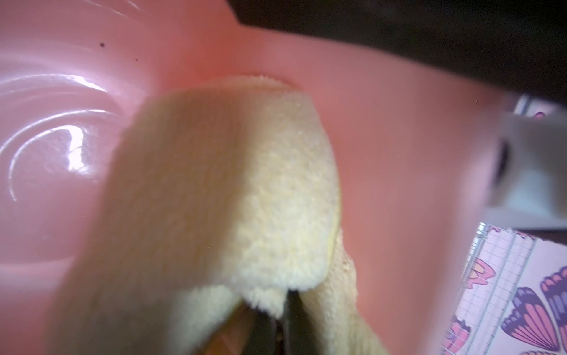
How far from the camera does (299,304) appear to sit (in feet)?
0.229

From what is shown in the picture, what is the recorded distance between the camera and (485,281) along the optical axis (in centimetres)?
44.5

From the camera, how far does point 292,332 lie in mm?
63

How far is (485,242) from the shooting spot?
0.454 metres

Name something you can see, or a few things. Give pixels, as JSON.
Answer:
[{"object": "fluffy pale yellow cloth", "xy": [234, 190]}, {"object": "round pink plastic bucket", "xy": [399, 147]}]

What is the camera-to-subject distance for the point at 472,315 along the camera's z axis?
0.447m

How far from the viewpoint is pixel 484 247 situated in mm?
453

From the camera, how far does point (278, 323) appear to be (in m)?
0.066

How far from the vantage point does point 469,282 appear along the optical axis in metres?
0.457
